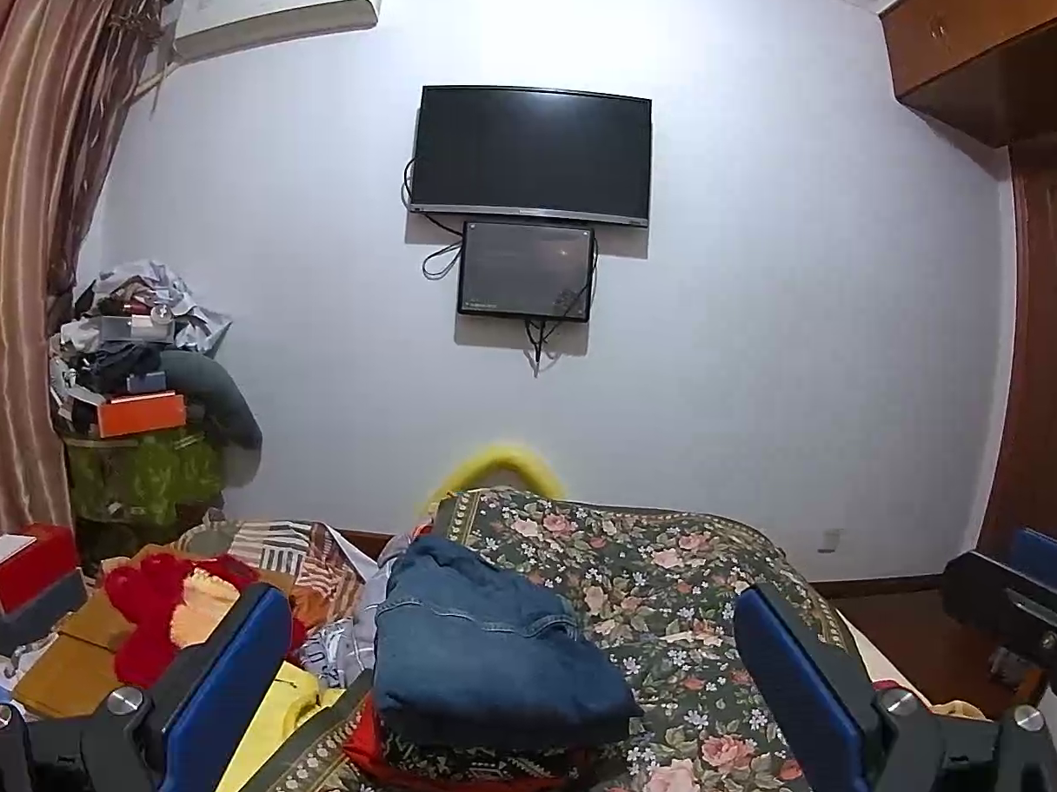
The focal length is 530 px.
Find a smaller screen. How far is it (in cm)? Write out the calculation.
Location: (525, 281)
Endpoints: (460, 266), (591, 276)
Size in pixels = √((591 - 460)² + (276 - 266)²) = 131 px
Actual size ≈ 38.0 cm
Distance from the camera = focal length × actual size / size in pixels = 530 × 38.0 / 131 = 153.7 cm
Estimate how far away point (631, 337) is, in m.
1.580
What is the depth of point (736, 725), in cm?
47.3
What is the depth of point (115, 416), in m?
1.130
